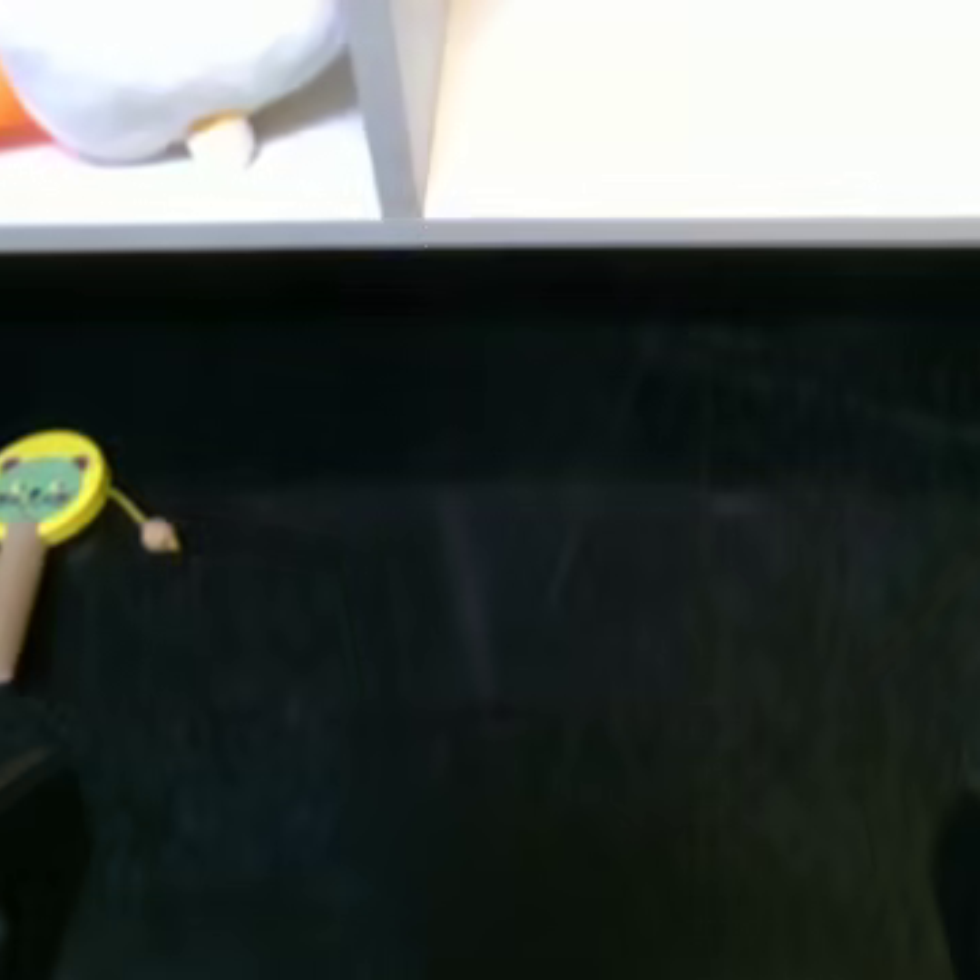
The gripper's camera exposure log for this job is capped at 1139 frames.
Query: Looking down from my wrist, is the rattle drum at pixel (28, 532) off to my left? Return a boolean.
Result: True
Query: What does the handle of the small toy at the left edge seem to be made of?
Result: It seems to be made of wood.
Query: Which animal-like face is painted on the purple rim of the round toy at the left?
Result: The rim is yellow, not purple, and the animal face is on the green area inside it.
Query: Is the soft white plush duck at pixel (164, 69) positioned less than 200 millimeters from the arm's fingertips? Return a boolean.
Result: False
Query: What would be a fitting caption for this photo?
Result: A small toy drum lies on a dark surface below a bright white shelf.
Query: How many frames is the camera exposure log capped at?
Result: 1139 frames
